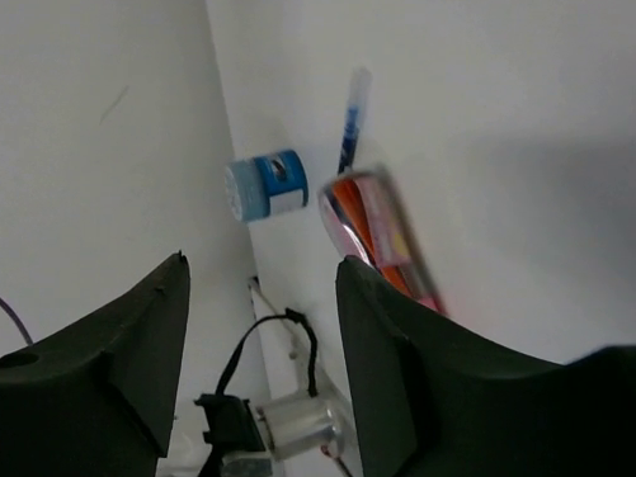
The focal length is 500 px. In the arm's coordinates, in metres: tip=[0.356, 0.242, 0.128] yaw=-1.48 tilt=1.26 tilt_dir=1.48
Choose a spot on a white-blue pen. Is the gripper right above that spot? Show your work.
White-blue pen: at (362, 78)
Going straight down, the gripper lands at: (612, 177)
Gap right in the picture ≈ -0.183 m
Gap up in the picture ≈ -0.045 m, after correcting for the viewing angle (in raw pixels, the point is above the landing spot)
Picture right, in the arm's axes = (cos(yaw), sin(yaw)) = (cos(-1.48), sin(-1.48)) = (0.091, -0.996)
Picture up, in the arm's axes = (-sin(yaw), cos(yaw)) = (0.996, 0.091)
Move = gap right × picture right + gap up × picture up = -0.183 × (0.091, -0.996) + (-0.045) × (0.996, 0.091) = (-0.061, 0.178) m
Goal = tip + move = (0.356, 0.242) + (-0.061, 0.178) = (0.295, 0.420) m
Length of the move = √((-0.061)² + 0.178²) = 0.188 m
Lined up (within 0.02 m)? 0.188 ≥ 0.02, so no
